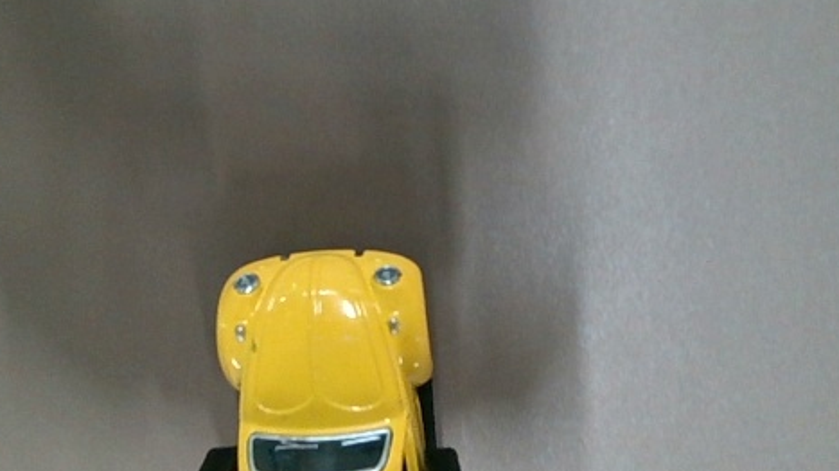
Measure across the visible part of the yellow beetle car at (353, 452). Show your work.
True size ≈ 3.7 cm
Edges: (240, 454), (423, 451)
Apparent size = √((423 − 240)² + (454 − 451)²) = 183 px
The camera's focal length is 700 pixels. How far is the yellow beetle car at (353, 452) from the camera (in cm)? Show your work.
Depth = focal length × true size ÷ apparent size = 700 × 3.7 ÷ 183 = 14.2 cm
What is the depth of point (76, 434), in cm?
17.6
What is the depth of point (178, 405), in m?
0.172
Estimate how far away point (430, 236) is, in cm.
16.2
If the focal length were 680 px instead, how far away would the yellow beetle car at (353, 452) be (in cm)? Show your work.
Depth = focal length × true size ÷ apparent size = 680 × 3.7 ÷ 183 = 13.7 cm
